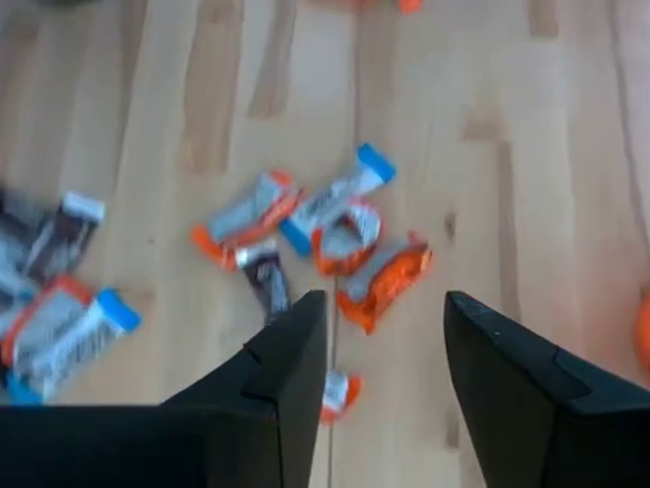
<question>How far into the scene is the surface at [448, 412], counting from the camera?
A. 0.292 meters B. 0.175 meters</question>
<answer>A</answer>
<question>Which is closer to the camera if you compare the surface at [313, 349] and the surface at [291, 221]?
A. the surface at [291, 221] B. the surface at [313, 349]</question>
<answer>B</answer>
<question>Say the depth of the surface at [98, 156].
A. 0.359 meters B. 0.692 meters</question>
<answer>A</answer>
